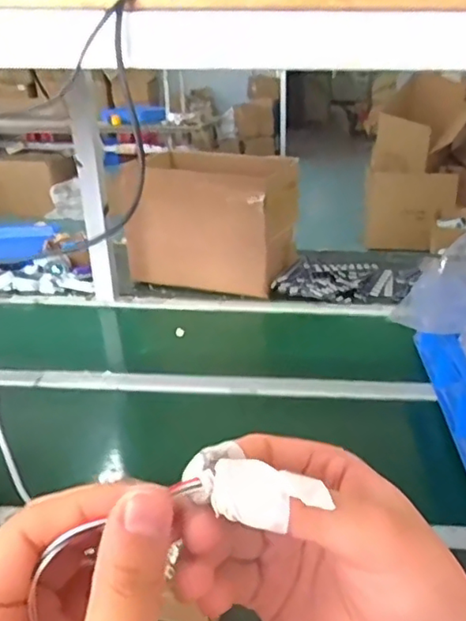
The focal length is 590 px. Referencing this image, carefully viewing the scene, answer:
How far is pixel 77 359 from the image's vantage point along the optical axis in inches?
56.99

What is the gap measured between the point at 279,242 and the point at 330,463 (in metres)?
1.366

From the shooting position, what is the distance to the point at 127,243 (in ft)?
4.718

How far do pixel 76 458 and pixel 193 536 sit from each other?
0.976 m

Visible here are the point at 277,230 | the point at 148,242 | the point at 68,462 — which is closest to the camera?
the point at 68,462

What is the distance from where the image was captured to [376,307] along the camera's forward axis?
1.303 meters

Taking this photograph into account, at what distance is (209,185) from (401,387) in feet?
2.019

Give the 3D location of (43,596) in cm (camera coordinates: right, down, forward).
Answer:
(-6.2, 9.4, 19.2)

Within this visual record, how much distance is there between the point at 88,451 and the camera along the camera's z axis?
1.095m

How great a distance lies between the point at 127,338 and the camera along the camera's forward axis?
1.384 m

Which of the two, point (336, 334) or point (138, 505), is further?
point (336, 334)

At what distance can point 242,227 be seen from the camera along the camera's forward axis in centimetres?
133.9

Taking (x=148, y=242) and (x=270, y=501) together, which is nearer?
(x=270, y=501)

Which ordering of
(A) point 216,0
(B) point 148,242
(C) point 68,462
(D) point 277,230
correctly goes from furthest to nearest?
(D) point 277,230, (B) point 148,242, (C) point 68,462, (A) point 216,0

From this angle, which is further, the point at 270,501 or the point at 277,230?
the point at 277,230

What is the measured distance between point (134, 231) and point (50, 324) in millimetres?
293

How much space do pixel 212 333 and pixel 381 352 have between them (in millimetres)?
392

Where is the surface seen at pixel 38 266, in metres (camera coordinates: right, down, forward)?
(-0.480, -0.104, 1.540)

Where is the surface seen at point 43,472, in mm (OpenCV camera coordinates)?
(-340, 294, 1082)

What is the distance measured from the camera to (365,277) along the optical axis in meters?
1.437

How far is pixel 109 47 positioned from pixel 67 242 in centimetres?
119.8

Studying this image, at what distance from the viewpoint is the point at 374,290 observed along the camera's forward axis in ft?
4.764

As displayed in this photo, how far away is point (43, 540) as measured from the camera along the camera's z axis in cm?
17.3
